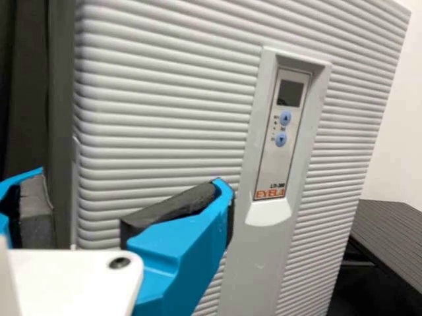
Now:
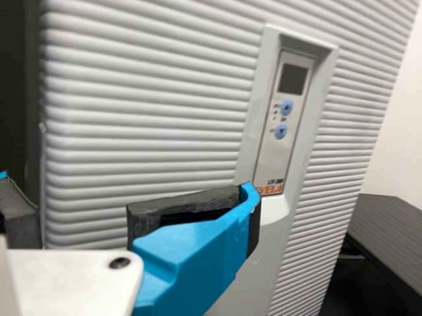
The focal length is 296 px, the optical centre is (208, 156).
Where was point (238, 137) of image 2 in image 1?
[241, 146]
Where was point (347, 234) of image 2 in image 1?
[351, 237]
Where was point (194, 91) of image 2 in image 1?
[202, 106]
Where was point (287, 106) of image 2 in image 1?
[286, 117]
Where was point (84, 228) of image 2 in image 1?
[109, 225]
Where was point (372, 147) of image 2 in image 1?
[370, 153]
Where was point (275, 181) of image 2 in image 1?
[277, 185]
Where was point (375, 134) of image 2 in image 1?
[372, 141]
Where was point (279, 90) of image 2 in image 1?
[278, 103]
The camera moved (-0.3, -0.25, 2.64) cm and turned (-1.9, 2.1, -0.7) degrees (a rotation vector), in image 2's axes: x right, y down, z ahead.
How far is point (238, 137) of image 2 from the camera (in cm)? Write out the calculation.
In image 1: (241, 146)
Lens distortion: small
Without the rotation = (241, 146) rotated by (1.9, -2.1, 0.7) degrees = (230, 137)
Parallax in x = 230 - 238 = -8 px, too small to triangulate
Depth ≈ 20.9 cm
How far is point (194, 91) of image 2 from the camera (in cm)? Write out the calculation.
In image 1: (202, 106)
Lens distortion: small
Without the rotation = (202, 106) rotated by (1.9, -2.1, 0.7) degrees = (192, 96)
Parallax in y = 96 - 91 = 5 px, too small to triangulate
Depth ≈ 18.0 cm
